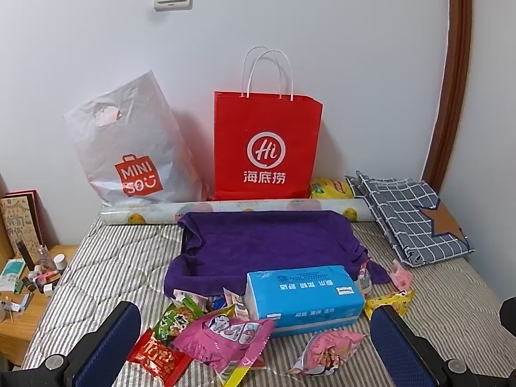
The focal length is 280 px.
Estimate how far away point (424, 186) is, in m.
0.700
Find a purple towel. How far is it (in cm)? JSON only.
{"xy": [223, 246], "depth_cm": 53.4}
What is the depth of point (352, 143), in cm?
72.0
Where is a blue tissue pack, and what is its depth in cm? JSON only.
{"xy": [307, 298], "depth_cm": 35.3}
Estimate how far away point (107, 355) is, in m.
0.074
